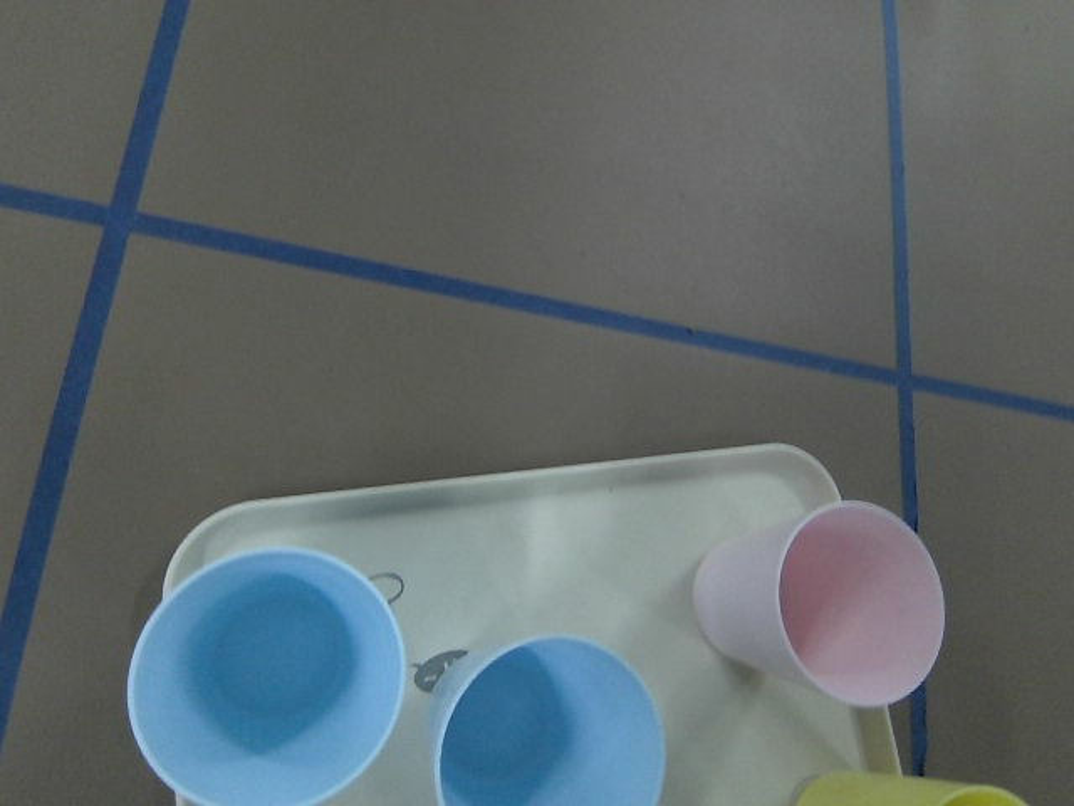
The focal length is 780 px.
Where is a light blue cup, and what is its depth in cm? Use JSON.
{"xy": [265, 680], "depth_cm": 29.9}
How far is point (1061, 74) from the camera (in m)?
0.537
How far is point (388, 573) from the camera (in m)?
0.324
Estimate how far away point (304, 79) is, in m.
0.364
